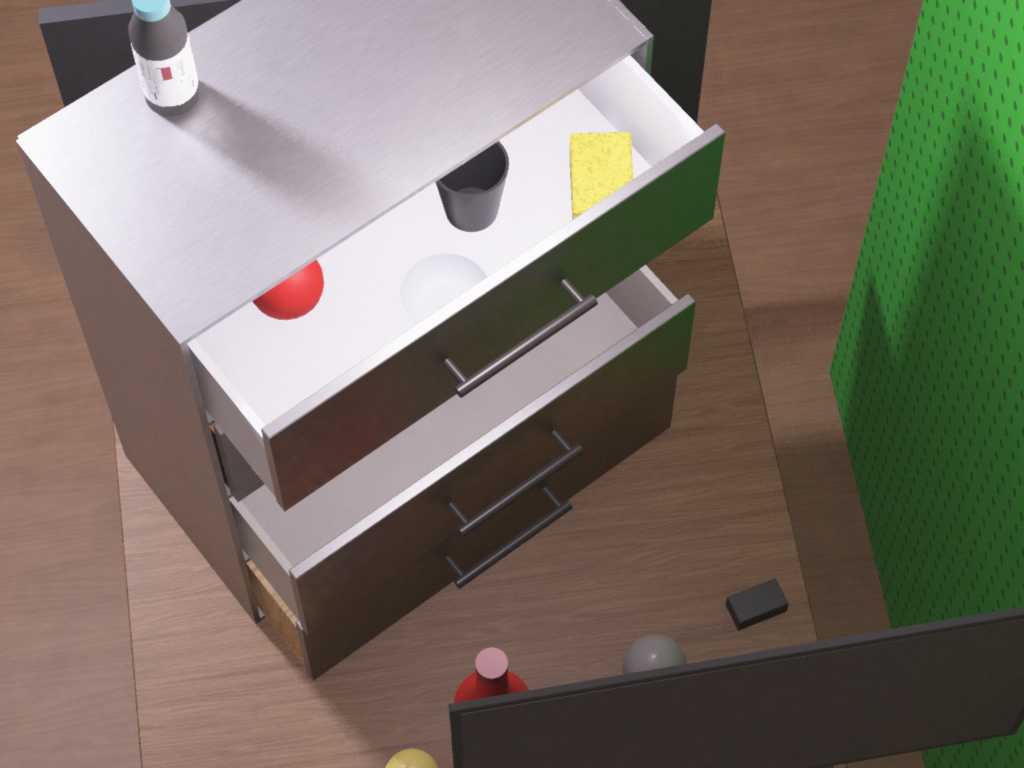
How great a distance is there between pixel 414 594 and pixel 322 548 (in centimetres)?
28.0

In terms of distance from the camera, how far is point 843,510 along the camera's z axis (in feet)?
10.581

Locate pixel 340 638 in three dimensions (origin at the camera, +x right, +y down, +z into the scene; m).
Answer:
(-0.176, 0.262, 2.422)

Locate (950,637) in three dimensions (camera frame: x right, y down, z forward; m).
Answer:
(0.383, 0.222, 2.059)

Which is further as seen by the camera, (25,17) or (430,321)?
(25,17)

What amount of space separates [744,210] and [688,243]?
0.747m

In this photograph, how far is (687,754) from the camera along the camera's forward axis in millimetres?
2224

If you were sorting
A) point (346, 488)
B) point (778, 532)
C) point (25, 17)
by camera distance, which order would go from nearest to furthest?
point (346, 488) < point (778, 532) < point (25, 17)

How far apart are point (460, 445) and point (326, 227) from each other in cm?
47.7

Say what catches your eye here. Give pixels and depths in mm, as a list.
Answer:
- sponge (598,167): 2152 mm
- bottle (163,57): 1967 mm

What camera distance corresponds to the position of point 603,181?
7.038 ft

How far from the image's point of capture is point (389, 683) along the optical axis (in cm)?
247.2

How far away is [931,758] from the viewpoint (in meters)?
3.013

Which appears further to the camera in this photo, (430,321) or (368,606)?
(368,606)

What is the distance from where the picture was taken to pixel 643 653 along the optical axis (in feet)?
7.937

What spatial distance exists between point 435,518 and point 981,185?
661mm

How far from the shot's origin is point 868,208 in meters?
3.446

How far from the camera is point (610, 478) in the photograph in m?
2.580
